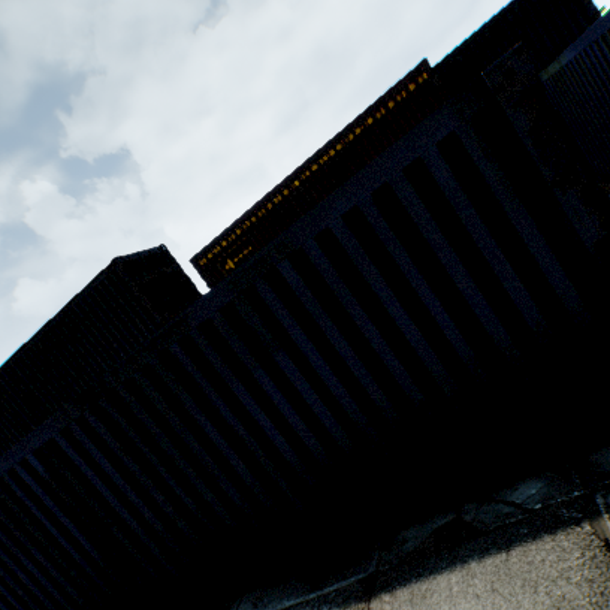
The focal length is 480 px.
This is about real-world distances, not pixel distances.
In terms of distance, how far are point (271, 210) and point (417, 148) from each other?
16952 mm

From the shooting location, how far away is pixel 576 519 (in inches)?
132

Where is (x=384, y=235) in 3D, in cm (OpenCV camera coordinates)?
(66, -56, 403)

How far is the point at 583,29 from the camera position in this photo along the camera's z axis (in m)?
18.5

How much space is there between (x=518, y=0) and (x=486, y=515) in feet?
67.4

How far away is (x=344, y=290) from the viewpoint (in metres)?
4.23

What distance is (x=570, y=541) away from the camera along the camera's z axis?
3.21 meters

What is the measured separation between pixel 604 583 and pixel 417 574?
151 cm

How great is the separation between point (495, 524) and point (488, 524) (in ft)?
0.24

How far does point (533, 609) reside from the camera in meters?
2.91

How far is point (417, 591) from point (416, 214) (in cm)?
307

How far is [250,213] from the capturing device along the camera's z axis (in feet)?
67.7

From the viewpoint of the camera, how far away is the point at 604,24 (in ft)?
22.5

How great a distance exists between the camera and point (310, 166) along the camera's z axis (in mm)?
19583

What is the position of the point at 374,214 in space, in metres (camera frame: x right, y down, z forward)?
(0.57, -0.72, 4.01)

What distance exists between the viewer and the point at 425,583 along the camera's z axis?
370 centimetres

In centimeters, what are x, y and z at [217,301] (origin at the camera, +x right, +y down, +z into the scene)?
(-82, -2, 456)
